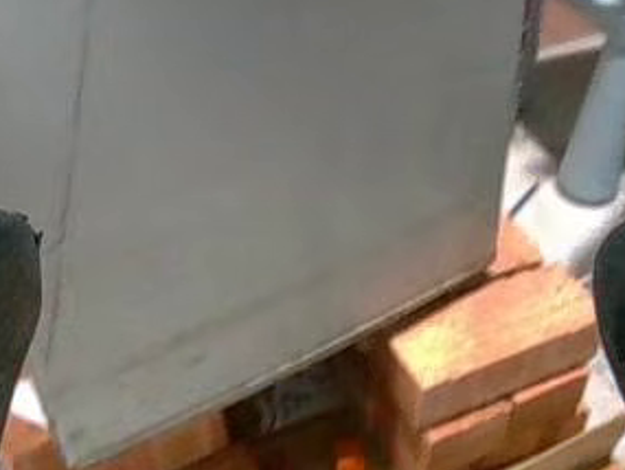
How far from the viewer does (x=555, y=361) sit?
86.9 centimetres

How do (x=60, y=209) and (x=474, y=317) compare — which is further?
(x=474, y=317)

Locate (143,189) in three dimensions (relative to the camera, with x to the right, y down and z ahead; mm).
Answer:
(-114, -30, 595)

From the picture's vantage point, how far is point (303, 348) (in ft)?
2.616

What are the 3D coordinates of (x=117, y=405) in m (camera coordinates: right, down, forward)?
(-0.157, 0.137, 0.712)

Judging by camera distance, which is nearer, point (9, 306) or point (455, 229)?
point (9, 306)

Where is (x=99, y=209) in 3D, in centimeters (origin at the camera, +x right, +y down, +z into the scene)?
(-14.1, -1.6, 58.5)

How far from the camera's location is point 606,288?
4.08 inches

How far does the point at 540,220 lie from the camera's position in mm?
1228

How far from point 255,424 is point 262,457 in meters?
0.040

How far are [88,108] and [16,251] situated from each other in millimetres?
463

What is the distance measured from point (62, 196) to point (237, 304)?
0.645 ft

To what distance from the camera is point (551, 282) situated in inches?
35.25

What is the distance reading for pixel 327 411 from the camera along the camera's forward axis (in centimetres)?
99.2

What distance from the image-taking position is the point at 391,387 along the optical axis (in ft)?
2.837

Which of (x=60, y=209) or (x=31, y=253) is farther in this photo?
(x=60, y=209)

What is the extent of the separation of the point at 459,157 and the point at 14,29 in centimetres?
40.9

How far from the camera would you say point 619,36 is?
1.119 meters

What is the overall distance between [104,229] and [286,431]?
0.452 metres

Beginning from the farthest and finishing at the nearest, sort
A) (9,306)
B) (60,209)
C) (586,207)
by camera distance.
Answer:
(586,207), (60,209), (9,306)

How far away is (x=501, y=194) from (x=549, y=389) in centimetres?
20.1

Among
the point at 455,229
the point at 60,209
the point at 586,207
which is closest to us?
the point at 60,209

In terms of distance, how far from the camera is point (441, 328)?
853 millimetres
